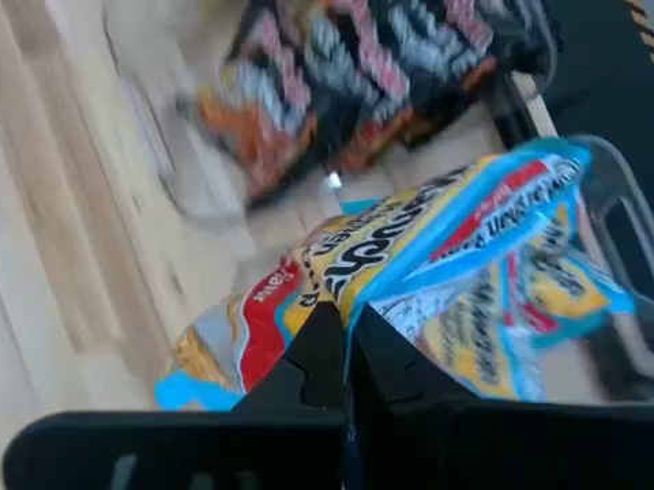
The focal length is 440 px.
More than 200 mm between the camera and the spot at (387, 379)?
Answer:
Nope
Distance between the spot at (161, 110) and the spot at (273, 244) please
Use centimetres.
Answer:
Straight line: 15.2 cm.
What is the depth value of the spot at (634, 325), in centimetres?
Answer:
Close to 33.8 cm.
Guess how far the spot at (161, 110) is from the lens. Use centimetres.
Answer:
It's about 37.1 cm away.
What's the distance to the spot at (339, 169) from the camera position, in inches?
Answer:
I'd estimate 14.4 in.
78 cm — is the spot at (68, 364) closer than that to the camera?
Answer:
Yep
